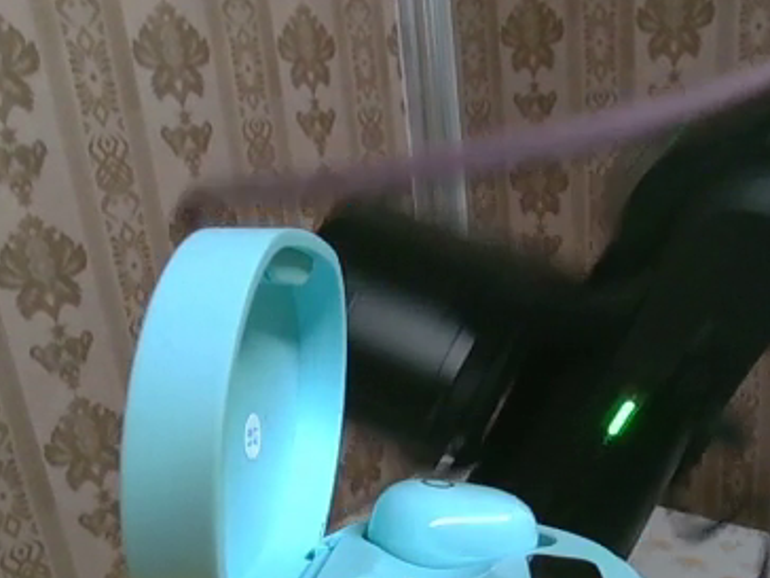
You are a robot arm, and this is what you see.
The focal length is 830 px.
> Scanning the image column by column from right to left, which do you reach first, the earbud at 441,526 or the lid at 240,295?
A. the earbud B. the lid
A
> Scanning the image from left to right, is the lid at 240,295 passed before the earbud at 441,526?
A. no B. yes
B
> If the two objects were slid sideways until they lined up along the camera's line of sight, which would be blocked from view, the earbud at 441,526 or the lid at 240,295?
A. the lid B. the earbud
B
